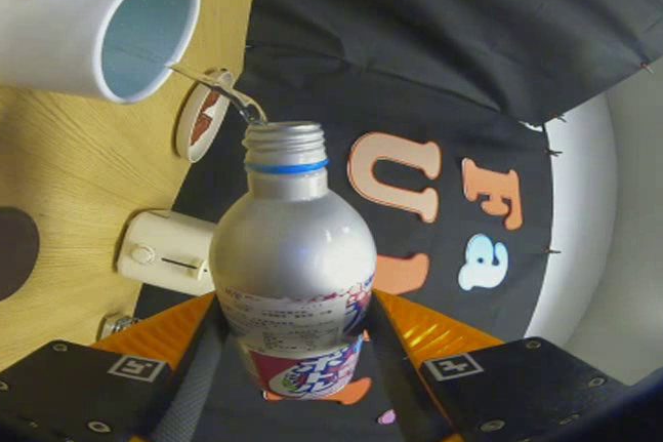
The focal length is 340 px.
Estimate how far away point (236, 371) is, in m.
0.674
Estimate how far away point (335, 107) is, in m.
0.921
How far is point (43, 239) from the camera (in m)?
0.227
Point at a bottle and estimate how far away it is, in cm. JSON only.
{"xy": [294, 256], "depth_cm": 10.2}
